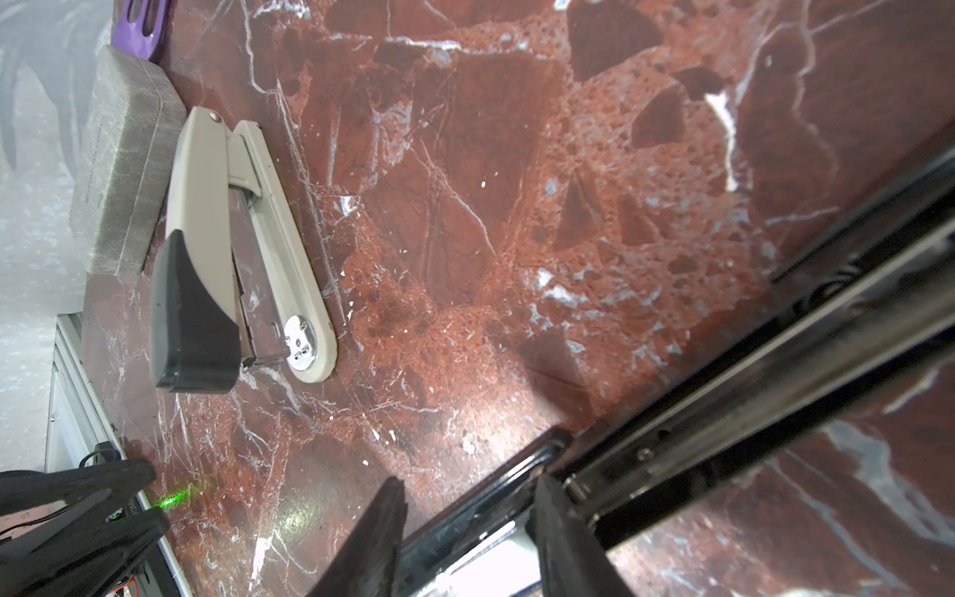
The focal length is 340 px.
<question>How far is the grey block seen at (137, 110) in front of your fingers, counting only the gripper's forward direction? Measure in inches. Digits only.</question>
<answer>7.9</answer>
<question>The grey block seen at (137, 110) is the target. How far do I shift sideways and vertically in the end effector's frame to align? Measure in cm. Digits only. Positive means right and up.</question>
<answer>[-22.0, 9.3]</answer>
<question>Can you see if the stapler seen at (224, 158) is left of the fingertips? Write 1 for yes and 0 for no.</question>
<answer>1</answer>
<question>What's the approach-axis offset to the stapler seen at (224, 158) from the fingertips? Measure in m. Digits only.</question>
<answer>0.136</answer>
